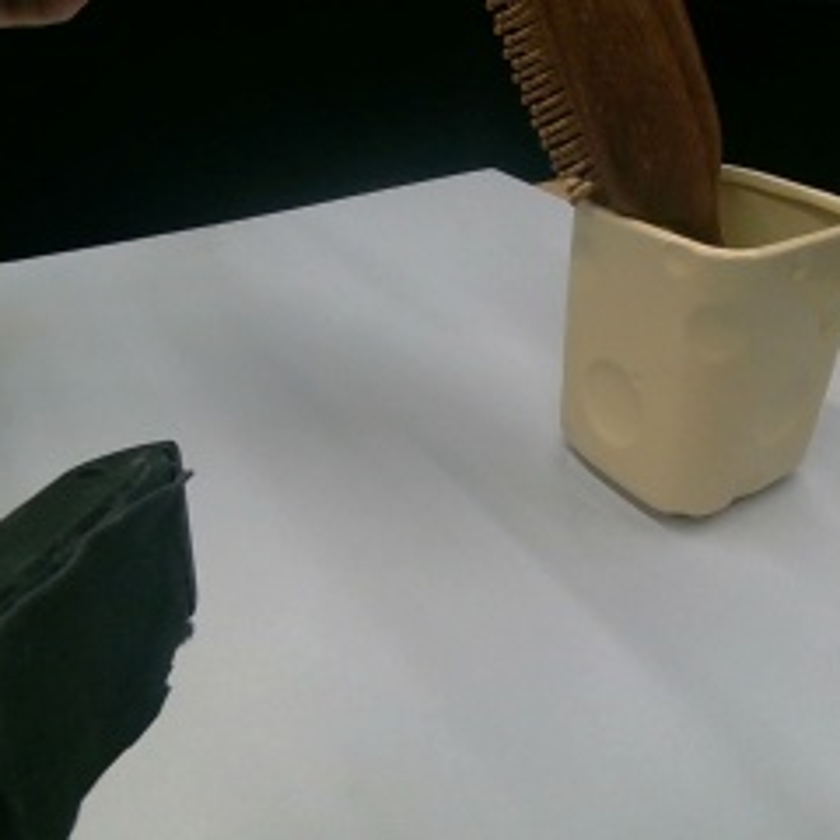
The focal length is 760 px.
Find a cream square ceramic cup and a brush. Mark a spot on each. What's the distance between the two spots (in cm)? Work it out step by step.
Cream square ceramic cup: at (705, 323), depth ≈ 23.8 cm
Brush: at (600, 54), depth ≈ 23.0 cm
Offset across the image ≈ 8.8 cm
Depth offset = 23.8 - 23.0 = 0.8 cm
Total distance = √(offset across the image² + depth offset²) = √(8.8² + 0.8²) = 8.8 cm
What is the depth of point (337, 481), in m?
0.311
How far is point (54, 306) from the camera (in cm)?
44.5
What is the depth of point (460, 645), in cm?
24.1
